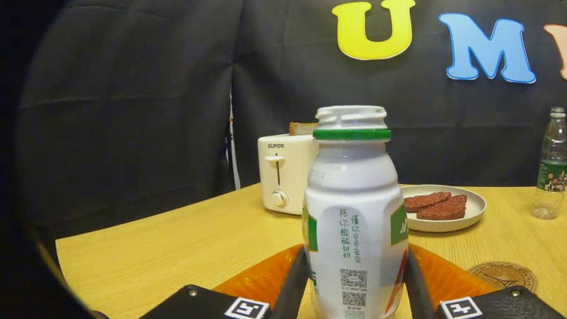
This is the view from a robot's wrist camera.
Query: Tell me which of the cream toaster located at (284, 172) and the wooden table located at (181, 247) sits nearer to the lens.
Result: the wooden table
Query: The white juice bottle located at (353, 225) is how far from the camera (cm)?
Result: 9cm
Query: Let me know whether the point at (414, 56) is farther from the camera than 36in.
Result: no
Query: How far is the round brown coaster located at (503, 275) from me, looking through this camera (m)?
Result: 0.11m
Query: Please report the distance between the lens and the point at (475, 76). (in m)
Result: 0.47m
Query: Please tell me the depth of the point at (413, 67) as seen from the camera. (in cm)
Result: 58cm
